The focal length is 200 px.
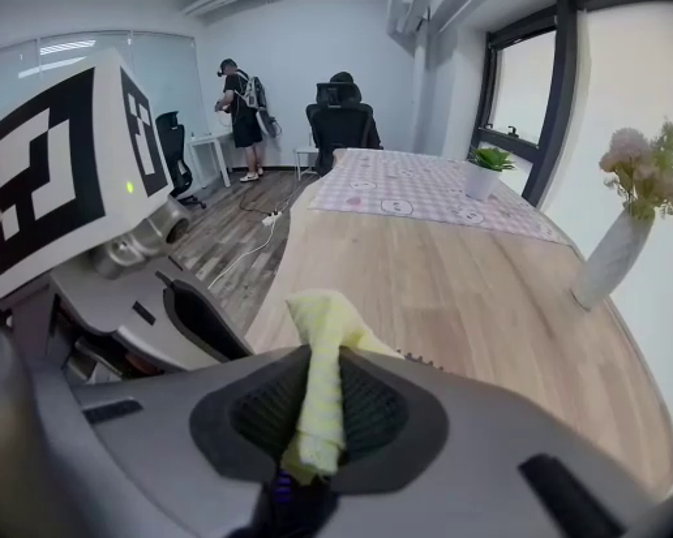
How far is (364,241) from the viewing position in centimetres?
34.8

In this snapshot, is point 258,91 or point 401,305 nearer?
point 401,305

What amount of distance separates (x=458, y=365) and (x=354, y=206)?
0.372 meters

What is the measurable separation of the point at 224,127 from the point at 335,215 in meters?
3.513

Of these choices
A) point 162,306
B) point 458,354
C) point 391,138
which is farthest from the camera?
point 391,138

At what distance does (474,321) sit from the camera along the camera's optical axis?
227 millimetres

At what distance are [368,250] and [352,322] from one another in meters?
0.221

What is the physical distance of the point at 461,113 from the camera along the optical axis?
130.1 cm

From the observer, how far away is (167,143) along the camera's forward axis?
56.37 inches

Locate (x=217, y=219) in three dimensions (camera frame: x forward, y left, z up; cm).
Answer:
(194.1, 133.3, 54.0)

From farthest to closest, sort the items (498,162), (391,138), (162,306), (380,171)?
(391,138)
(380,171)
(498,162)
(162,306)

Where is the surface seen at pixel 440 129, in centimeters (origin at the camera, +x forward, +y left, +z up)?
(157.2, -105.4, 136.0)

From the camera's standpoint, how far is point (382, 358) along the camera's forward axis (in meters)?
0.097

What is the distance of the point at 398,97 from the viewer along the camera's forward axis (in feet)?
6.453

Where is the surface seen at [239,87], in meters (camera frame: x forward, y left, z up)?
(1.997, 1.395, 2.624)

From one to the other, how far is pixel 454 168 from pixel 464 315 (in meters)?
0.803

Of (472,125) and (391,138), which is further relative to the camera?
(391,138)

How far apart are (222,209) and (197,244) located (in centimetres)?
71.2

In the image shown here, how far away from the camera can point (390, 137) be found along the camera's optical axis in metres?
2.341

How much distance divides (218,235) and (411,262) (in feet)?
6.331

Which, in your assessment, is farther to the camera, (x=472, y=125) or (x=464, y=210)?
(x=472, y=125)

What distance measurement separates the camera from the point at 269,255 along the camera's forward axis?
1502mm

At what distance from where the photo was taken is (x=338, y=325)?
0.115 metres
